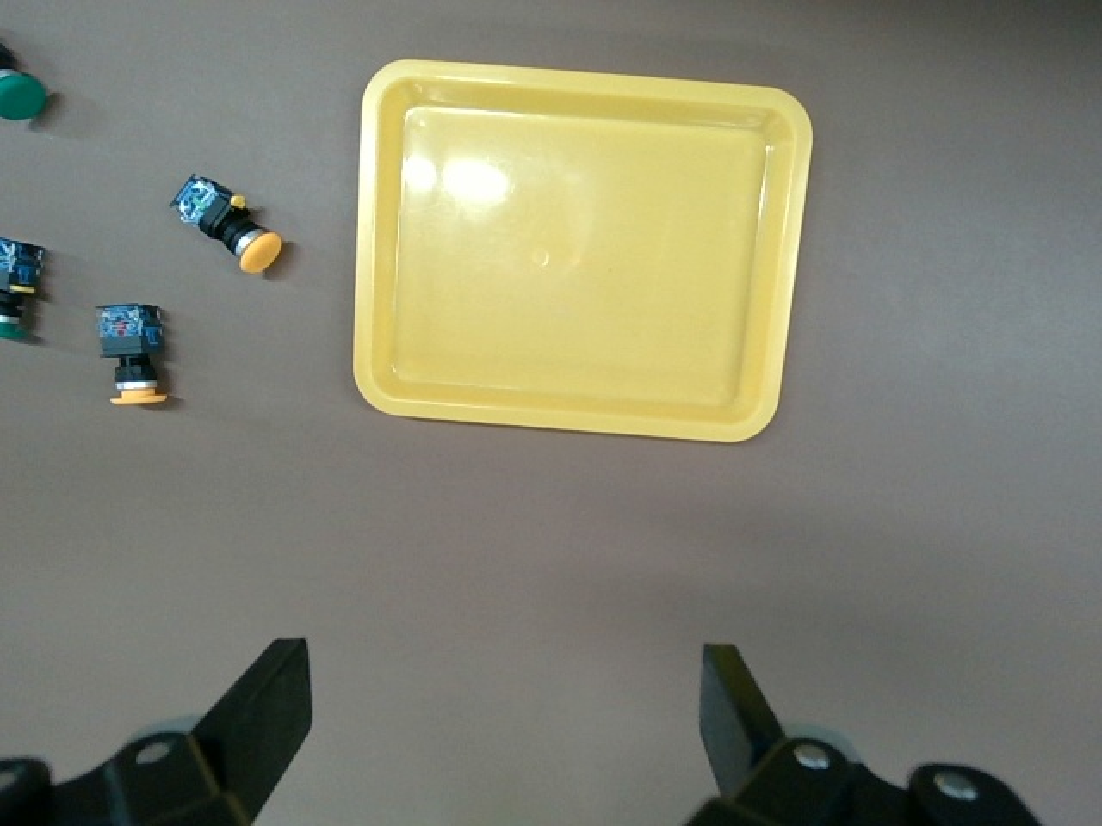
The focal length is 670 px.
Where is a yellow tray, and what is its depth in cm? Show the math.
Pixel: (579, 240)
Edges: (359, 234), (794, 267)
Apparent size = √((794 - 359)² + (267 - 234)²) = 436 px
True size ≈ 33.4 cm
Distance = focal length × true size / apparent size = 670 × 33.4 / 436 = 51.3 cm
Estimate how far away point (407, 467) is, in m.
0.56
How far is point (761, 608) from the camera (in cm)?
57.8
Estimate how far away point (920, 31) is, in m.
0.50
